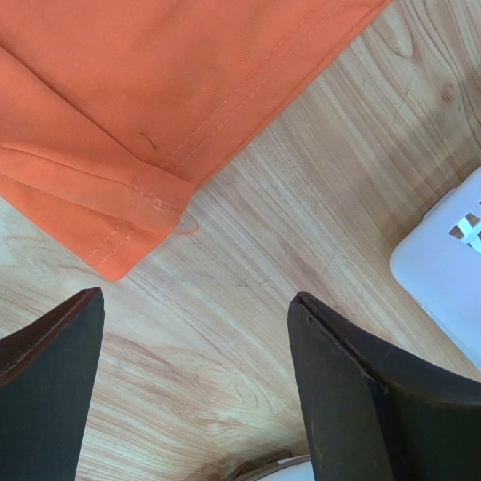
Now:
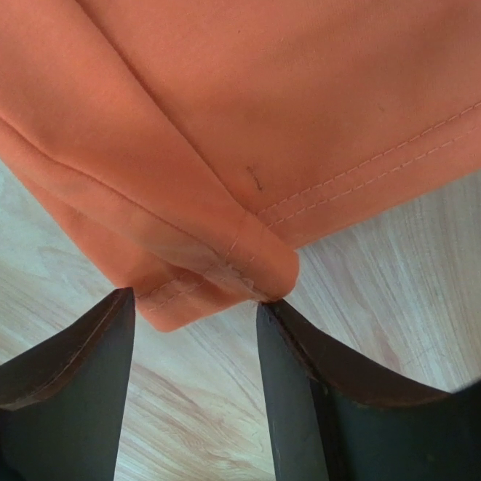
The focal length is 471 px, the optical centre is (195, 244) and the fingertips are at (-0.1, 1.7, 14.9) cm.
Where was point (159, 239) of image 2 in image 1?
[92, 193]
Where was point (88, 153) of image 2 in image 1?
[24, 143]
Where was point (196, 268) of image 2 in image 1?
[126, 216]
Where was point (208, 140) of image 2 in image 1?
[107, 119]
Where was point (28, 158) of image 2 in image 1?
out of view
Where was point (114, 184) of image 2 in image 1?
[48, 155]
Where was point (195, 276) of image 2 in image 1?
[127, 225]
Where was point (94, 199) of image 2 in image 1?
[35, 170]
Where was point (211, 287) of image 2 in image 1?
[142, 232]
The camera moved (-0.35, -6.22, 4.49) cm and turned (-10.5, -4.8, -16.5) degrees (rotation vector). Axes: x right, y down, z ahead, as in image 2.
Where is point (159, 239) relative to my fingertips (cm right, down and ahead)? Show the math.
In image 1: (92, 193)
Lens distortion: small
With the camera's turn undone = (92, 193) rotated by (10.5, 4.8, 16.5) degrees = (161, 83)
Parallax in y = 83 - 239 = -156 px
Pixels from centre = 83 - 244 = -161 px
Depth = (focal length * move down - pixels from centre * move ahead) / parallax = (471 * (-6.22) - (-161) * 4.49) / (-156) = (-2929.62 - (-722.89)) / (-156) = -2206.73 / (-156) = 14.1 cm
Right of the camera = (x - centre x) * depth / focal length = (159 - 195) * 14.1 / 471 = -1.1 cm
Down from the camera = (y - centre y) * depth / focal length = (239 - 244) * 14.1 / 471 = -0.1 cm
Offset = (right, down, depth) - fingertips = (-1.1, -0.1, 14.1) - (-0.1, 1.7, 14.9) = (-1.0, -1.8, -0.8) cm
Between the fingers? maybe
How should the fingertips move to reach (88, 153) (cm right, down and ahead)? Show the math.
In image 1: (24, 143)
Lens distortion: small
With the camera's turn undone = (24, 143) rotated by (10.5, 4.8, 16.5) degrees = (107, 11)
Parallax in y = 11 - 153 = -142 px
Pixels from centre = 11 - 244 = -233 px
Depth = (focal length * move down - pixels from centre * move ahead) / parallax = (471 * (-6.22) - (-233) * 4.49) / (-142) = (-2929.62 - (-1046.17)) / (-142) = -1883.45 / (-142) = 13.3 cm
Right of the camera = (x - centre x) * depth / focal length = (88 - 195) * 13.3 / 471 = -3.0 cm
Down from the camera = (y - centre y) * depth / focal length = (153 - 244) * 13.3 / 471 = -2.6 cm
Offset = (right, down, depth) - fingertips = (-3.0, -2.6, 13.3) - (-0.1, 1.7, 14.9) = (-2.9, -4.3, -1.6) cm
Between the fingers? no
